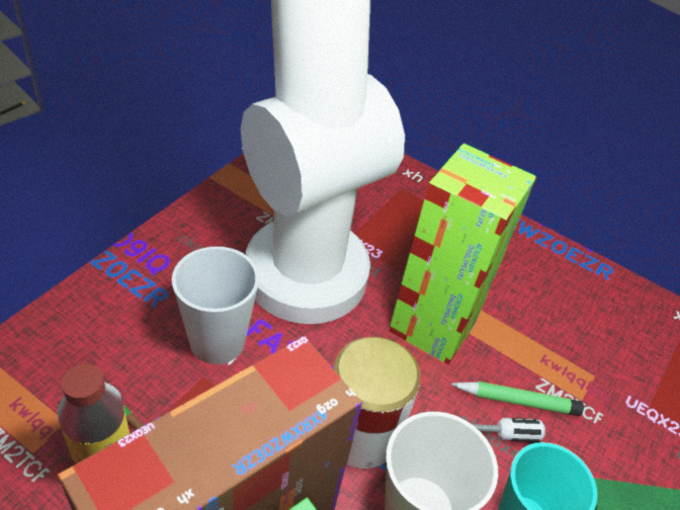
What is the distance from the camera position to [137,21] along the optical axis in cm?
258.4

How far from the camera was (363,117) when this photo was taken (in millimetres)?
616

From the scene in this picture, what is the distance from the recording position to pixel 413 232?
863 millimetres

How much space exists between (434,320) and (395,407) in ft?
0.509

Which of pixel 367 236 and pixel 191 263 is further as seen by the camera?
pixel 367 236

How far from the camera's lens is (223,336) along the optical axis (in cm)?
65.7

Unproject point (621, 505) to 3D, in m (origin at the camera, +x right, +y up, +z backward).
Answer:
(0.245, -0.218, -0.608)

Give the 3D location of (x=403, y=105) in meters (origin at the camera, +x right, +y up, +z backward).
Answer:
(0.218, 0.515, -2.408)

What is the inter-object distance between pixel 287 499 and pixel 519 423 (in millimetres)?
280

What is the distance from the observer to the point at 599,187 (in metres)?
2.221

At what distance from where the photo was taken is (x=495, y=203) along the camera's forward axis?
1.927 feet

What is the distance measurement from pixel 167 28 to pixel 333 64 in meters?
2.215

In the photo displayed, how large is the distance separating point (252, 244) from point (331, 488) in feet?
1.045

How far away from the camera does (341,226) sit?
69.3 cm

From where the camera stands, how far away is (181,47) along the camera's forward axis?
98.49 inches

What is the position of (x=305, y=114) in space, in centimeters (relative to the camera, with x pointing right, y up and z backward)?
(-3.0, 11.9, -59.4)

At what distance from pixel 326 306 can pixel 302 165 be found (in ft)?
0.628

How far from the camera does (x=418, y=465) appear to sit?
62.5 centimetres

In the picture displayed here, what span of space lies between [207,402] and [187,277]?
25.1cm
